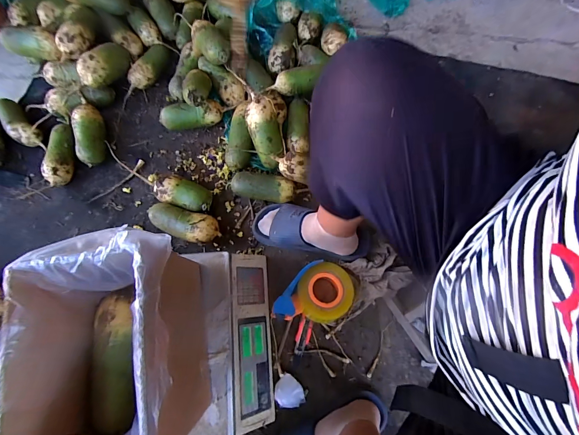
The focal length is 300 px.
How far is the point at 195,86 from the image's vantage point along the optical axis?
68.5cm

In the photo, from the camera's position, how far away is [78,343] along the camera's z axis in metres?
0.428

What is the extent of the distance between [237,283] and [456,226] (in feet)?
1.415

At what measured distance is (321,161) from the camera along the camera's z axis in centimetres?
37.2

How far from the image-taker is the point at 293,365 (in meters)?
0.652

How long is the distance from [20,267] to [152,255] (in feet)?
0.477

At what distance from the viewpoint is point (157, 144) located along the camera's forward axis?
0.791 metres

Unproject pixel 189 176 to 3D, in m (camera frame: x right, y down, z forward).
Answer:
(-0.253, -0.103, 0.772)

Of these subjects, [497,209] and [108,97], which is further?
[108,97]

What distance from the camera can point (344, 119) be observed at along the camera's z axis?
0.340 meters

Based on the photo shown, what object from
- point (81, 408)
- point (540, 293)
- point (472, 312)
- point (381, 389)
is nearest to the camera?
point (540, 293)

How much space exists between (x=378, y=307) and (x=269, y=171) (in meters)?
0.417

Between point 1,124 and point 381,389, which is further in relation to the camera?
point 1,124

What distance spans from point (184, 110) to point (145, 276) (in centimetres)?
52.7

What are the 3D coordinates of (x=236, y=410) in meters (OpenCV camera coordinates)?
(-0.100, 0.361, 0.569)

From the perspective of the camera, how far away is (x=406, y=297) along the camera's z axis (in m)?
0.701

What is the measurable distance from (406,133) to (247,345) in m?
0.500

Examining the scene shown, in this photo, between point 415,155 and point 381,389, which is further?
point 381,389

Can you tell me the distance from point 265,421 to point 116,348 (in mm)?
341

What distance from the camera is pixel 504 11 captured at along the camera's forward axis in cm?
85.5

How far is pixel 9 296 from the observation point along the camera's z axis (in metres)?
0.340

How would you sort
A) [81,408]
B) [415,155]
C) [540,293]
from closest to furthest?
[540,293], [415,155], [81,408]

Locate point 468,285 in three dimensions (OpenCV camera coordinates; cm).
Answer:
(18.4, 7.0, 31.3)
